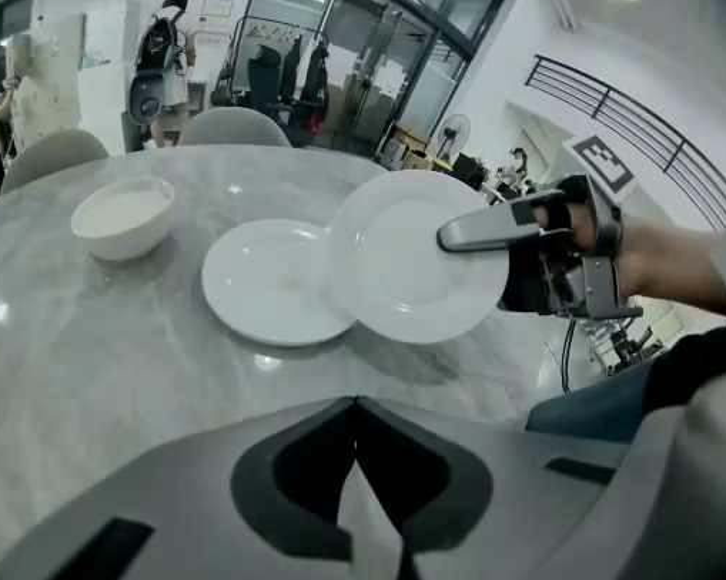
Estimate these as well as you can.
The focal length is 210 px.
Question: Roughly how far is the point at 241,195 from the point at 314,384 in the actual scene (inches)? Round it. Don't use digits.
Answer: Ten inches.

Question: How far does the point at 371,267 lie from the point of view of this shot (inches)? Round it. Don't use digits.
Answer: Seven inches.

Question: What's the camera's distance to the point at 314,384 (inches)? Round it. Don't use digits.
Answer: Six inches.

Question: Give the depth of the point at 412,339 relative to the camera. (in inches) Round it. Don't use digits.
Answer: Six inches.

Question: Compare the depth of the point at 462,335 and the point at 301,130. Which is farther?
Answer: The point at 301,130.

